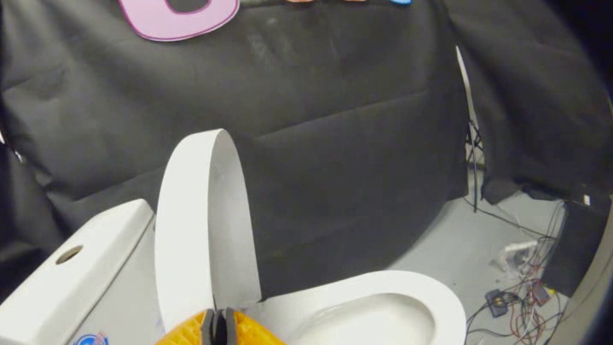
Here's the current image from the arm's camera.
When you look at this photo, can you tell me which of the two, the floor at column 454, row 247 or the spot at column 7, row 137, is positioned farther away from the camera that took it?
the floor at column 454, row 247
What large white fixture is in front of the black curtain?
Toilet
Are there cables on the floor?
Yes, on the right.
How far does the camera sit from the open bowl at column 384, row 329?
444 millimetres
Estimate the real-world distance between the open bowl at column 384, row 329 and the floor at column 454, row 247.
692 millimetres
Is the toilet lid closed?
No, it's raised.
